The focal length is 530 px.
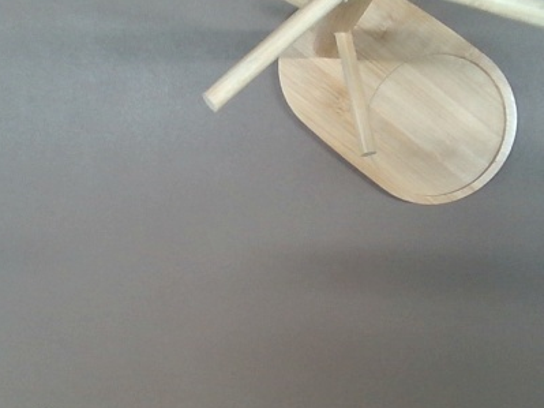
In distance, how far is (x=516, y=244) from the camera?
492 millimetres

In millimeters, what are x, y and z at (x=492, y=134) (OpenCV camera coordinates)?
(191, -59, 468)

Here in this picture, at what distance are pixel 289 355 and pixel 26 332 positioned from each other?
266 mm

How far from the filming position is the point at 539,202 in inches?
19.12

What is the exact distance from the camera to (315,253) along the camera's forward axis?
49.7 cm

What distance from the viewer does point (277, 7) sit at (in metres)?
0.47

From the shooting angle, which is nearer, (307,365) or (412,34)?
(412,34)

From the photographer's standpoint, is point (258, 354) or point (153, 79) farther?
point (258, 354)

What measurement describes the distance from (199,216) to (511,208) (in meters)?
0.28

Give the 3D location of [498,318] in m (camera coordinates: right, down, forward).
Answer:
(0.215, 0.109, 0.502)

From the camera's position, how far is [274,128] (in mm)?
481

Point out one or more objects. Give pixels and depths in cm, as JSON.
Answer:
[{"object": "light-wood mug tree", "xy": [401, 75], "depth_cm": 46.3}]

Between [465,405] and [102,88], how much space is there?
0.46 m

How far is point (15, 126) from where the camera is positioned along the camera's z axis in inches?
19.05

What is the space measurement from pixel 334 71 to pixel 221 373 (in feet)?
1.00

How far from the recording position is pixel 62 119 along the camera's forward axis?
1.583 feet

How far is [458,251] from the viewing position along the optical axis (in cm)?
49.4

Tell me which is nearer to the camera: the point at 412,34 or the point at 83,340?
the point at 412,34
